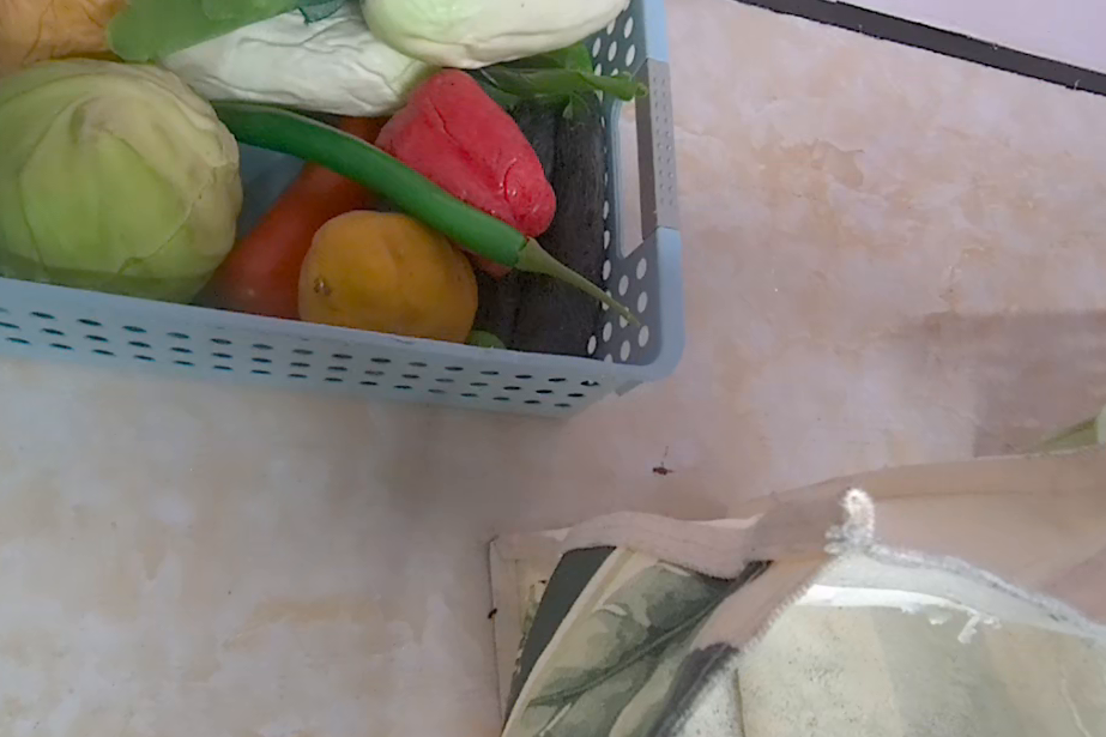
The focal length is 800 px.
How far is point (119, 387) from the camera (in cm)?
33.5
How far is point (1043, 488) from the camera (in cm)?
21.0
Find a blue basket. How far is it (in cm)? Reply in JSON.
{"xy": [204, 348], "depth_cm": 30.5}
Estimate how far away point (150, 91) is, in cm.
27.9
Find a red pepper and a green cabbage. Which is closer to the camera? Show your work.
Red pepper: pixel (465, 150), depth ≈ 32.7 cm
Green cabbage: pixel (102, 180), depth ≈ 26.9 cm
Compare the depths: 26.9 < 32.7
Closer: green cabbage
